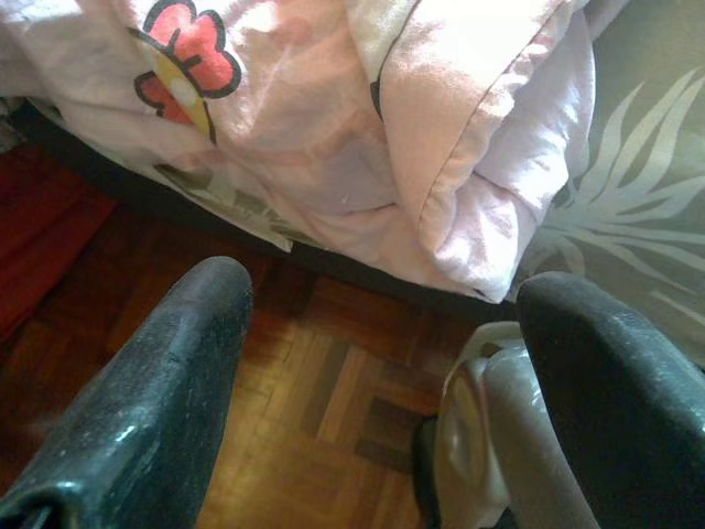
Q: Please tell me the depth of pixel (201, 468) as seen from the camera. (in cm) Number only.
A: 6.8
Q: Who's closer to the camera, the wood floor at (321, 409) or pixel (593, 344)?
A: pixel (593, 344)
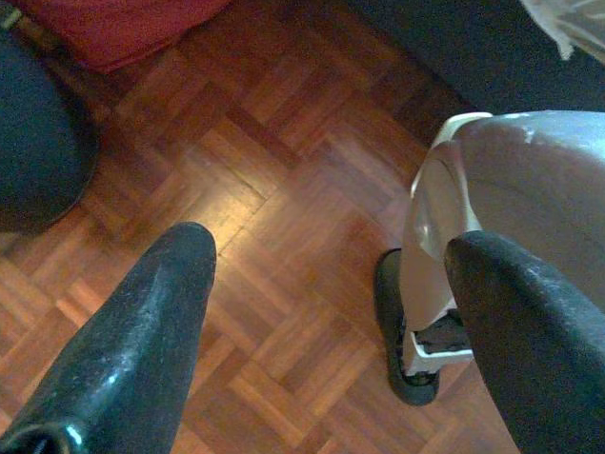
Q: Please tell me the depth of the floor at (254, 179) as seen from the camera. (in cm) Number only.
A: 55.6
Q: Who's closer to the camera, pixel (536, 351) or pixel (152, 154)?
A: pixel (536, 351)
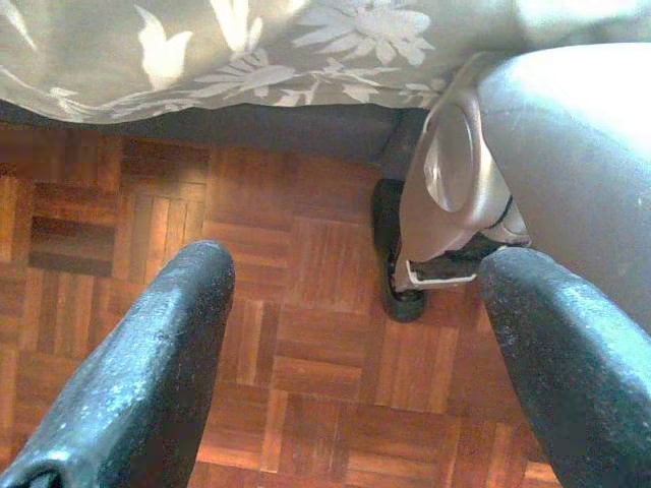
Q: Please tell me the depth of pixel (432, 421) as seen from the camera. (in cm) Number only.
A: 64.5
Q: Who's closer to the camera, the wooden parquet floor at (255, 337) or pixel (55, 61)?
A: pixel (55, 61)
